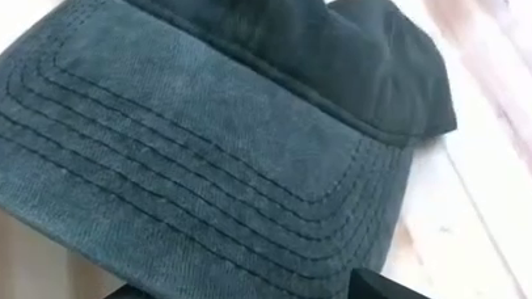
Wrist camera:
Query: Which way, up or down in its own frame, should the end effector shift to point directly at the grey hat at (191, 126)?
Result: Shift up.
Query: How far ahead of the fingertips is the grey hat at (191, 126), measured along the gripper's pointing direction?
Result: 2.1 centimetres more.
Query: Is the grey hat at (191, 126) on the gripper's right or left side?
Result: For the grey hat at (191, 126), it's left.
